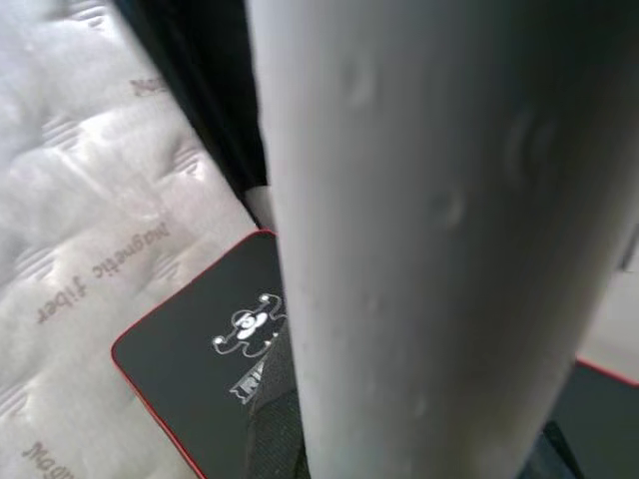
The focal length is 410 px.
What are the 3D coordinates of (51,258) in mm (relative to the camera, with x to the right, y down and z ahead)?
(-384, 33, 563)

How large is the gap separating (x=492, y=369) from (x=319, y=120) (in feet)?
0.175

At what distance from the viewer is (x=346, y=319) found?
0.230ft

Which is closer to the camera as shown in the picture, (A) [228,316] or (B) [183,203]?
(A) [228,316]

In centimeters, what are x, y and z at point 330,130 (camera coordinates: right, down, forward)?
(0.1, -1.6, 6.1)

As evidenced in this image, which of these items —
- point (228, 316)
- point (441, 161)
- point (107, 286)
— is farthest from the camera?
point (107, 286)

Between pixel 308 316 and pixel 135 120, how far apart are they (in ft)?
2.176

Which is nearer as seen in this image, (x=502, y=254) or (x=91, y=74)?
(x=502, y=254)

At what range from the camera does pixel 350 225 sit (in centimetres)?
6.4

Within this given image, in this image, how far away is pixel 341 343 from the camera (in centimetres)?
7.2

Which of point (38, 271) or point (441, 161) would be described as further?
point (38, 271)

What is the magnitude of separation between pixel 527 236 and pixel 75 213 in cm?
65.2

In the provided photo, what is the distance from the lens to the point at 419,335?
66 mm

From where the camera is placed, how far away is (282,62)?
2.44 inches

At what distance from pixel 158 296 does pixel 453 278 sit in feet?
2.217

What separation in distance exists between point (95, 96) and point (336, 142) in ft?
2.180

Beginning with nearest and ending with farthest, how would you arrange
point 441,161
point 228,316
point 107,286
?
1. point 441,161
2. point 228,316
3. point 107,286

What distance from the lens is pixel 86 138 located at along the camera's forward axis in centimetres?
58.8

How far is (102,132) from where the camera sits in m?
0.602

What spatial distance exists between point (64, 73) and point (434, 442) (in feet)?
2.240

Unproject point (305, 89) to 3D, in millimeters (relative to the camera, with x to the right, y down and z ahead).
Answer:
(-2, -22, 61)

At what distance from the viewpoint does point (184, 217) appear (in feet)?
2.268

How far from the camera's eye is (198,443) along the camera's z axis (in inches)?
14.19
